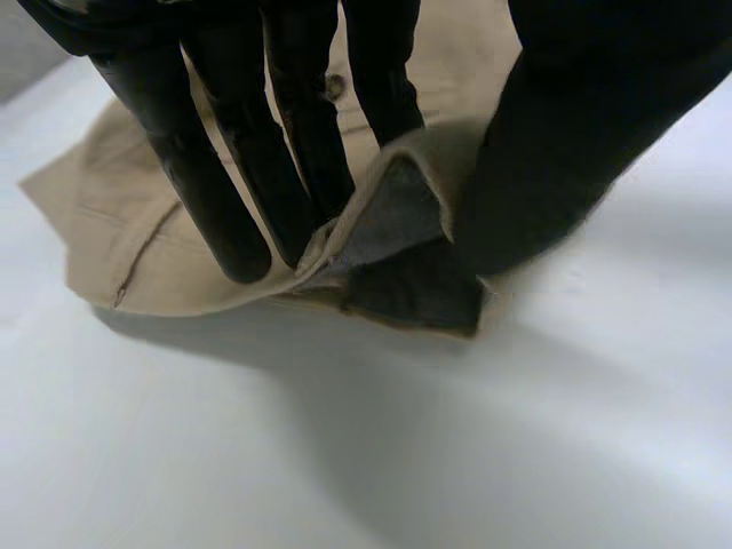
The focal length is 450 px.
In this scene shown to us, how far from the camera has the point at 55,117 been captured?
529 millimetres

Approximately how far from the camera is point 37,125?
528 mm

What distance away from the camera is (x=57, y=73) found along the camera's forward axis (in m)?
0.622

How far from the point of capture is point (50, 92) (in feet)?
1.914
